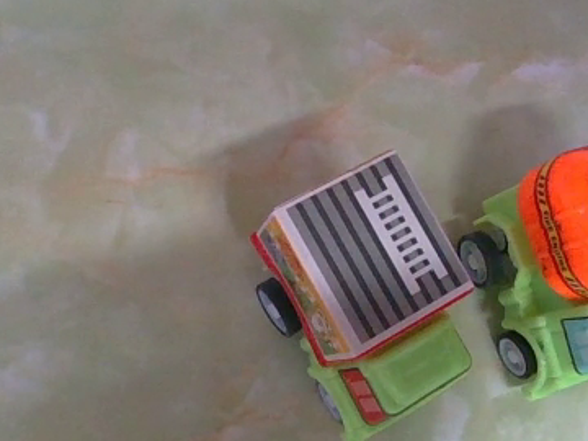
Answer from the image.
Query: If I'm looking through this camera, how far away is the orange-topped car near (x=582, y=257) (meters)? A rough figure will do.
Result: 0.12 m
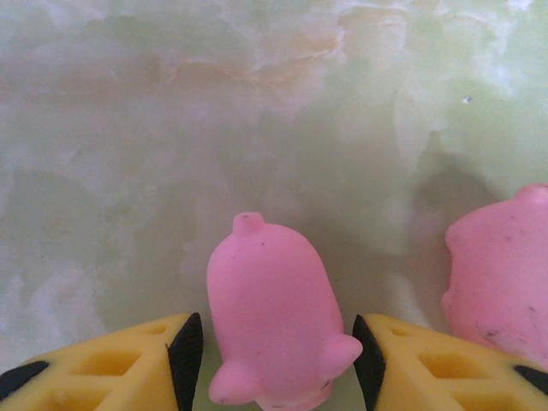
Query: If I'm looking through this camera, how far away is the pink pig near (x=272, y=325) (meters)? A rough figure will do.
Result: 0.07 m
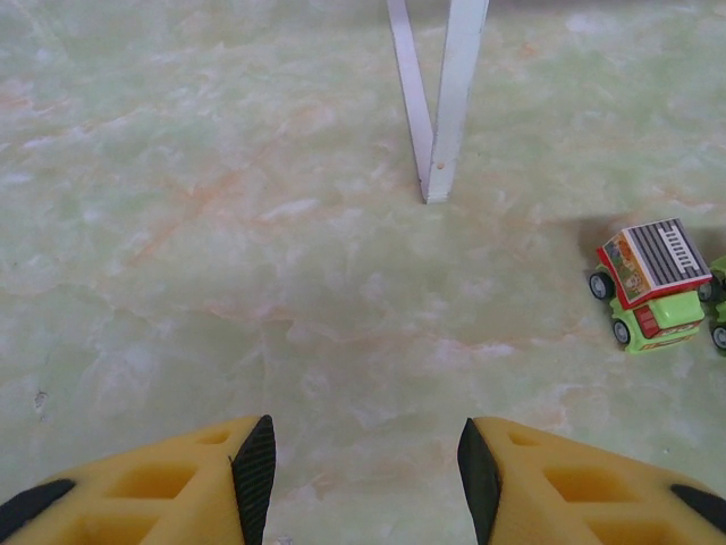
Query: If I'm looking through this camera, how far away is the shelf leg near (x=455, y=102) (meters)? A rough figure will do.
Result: 0.17 m
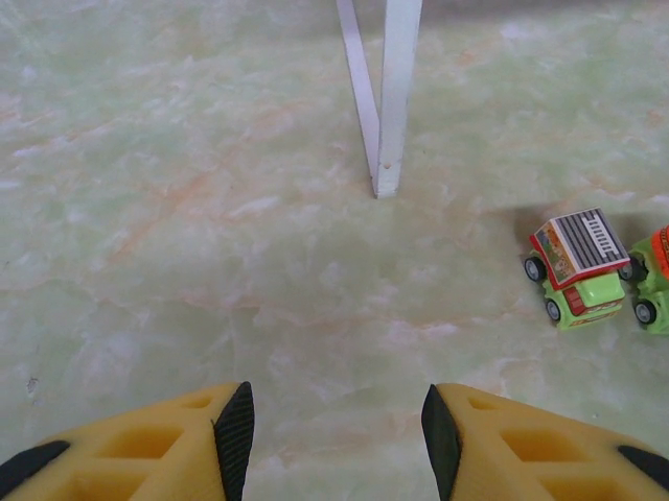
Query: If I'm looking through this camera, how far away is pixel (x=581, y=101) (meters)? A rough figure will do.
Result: 0.26 m
